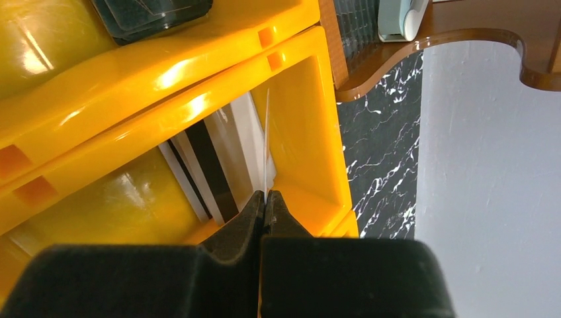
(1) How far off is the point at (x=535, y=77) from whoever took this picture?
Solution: 0.175 m
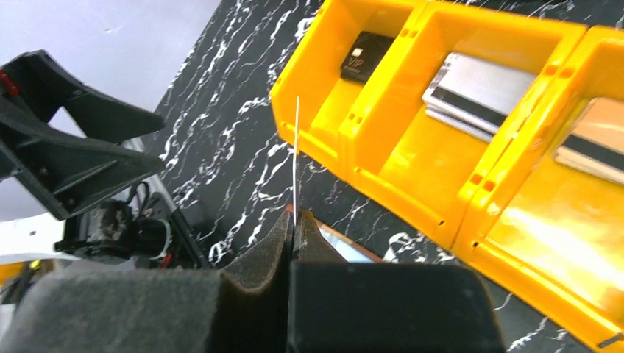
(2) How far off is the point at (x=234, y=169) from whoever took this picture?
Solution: 0.485 m
